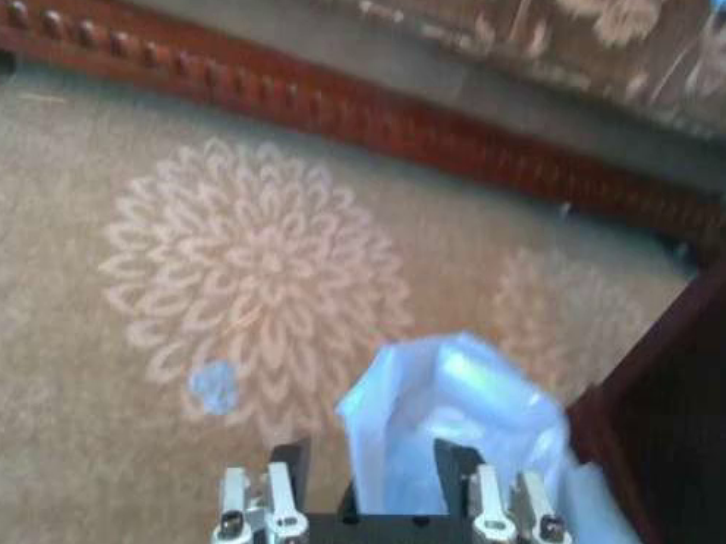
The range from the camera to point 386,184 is 92.2cm.
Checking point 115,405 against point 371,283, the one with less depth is point 115,405.
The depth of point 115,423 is 49.3cm.
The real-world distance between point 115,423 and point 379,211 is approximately 51.5cm.
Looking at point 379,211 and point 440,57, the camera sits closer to point 440,57.
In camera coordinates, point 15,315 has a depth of 51.7cm.
